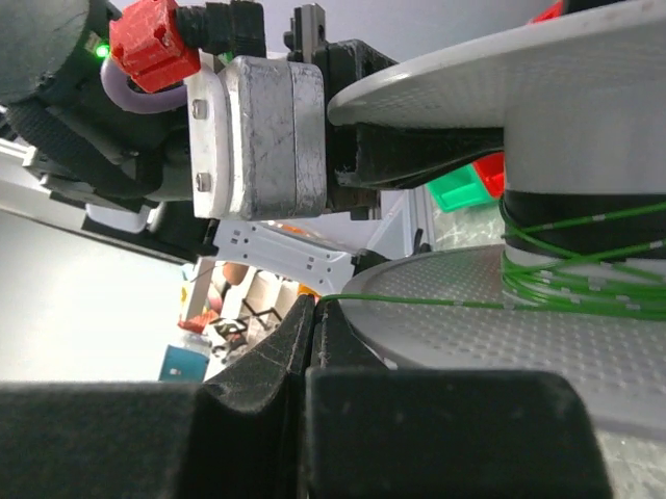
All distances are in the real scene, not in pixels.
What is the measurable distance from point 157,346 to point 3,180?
1.706 metres

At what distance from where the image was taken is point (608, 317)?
0.126 metres

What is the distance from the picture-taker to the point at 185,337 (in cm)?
330.9

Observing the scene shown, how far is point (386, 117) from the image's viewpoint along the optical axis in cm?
15.7

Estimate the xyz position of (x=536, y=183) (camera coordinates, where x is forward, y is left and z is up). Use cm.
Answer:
(14.2, -6.5, 2.1)

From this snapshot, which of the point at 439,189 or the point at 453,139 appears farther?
the point at 439,189

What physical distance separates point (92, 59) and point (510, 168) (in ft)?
0.495

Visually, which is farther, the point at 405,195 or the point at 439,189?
the point at 405,195

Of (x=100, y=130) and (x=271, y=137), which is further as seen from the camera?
(x=100, y=130)

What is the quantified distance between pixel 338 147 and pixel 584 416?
14.4 cm

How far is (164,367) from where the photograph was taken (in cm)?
292.2

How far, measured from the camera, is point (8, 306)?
314.1cm

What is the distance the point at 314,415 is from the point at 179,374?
10.361 ft

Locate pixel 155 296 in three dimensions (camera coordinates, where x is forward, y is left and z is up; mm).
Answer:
(3462, 1357, -362)

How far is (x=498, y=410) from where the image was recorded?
32mm

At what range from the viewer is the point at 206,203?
0.428ft

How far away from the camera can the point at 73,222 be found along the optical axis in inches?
140.63

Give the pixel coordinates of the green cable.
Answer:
[617,296]
